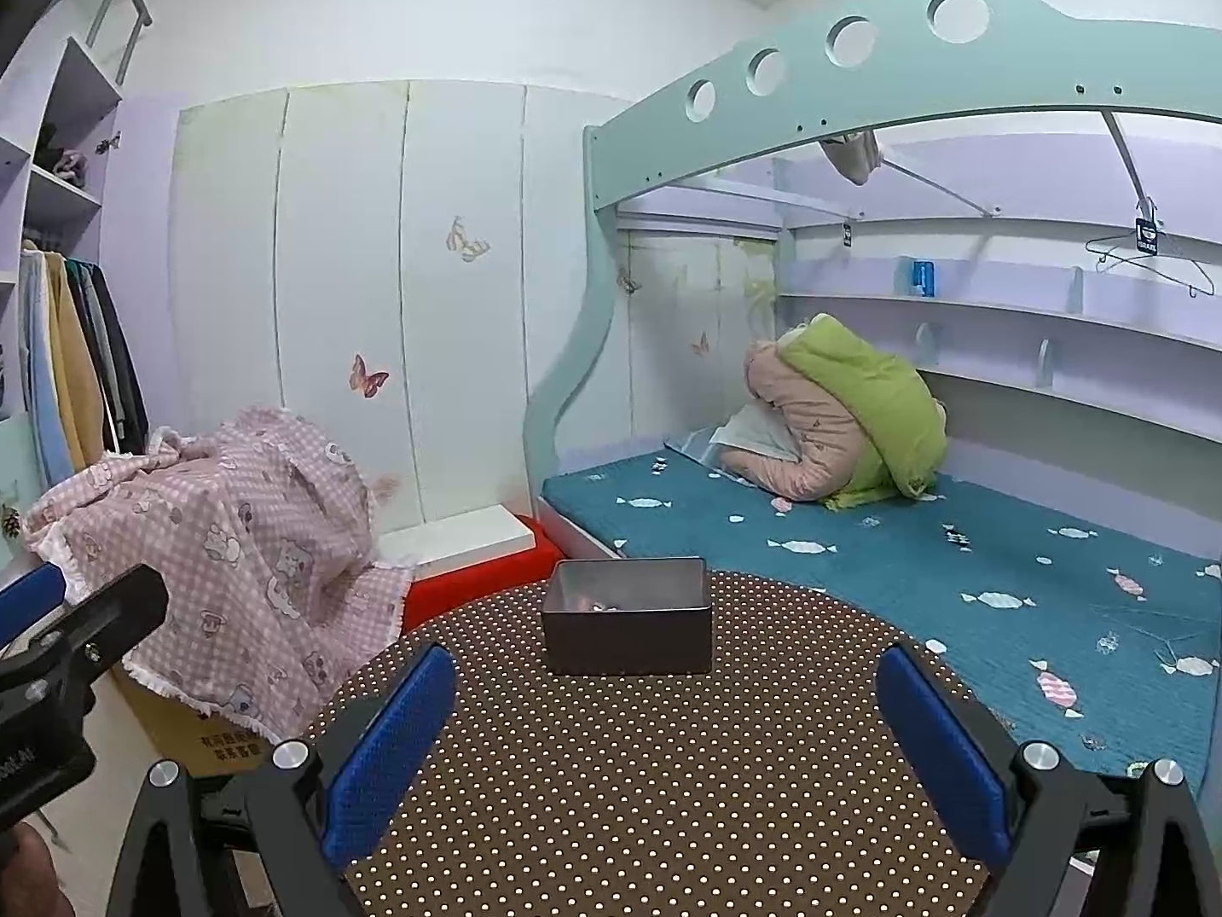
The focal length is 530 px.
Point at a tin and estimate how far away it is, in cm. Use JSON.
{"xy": [628, 616], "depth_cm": 41.6}
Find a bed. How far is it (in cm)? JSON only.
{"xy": [921, 558], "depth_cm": 116.5}
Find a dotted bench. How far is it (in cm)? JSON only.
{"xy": [665, 838], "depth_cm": 28.0}
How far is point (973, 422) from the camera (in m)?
1.568
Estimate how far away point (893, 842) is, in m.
0.255
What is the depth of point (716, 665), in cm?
44.8
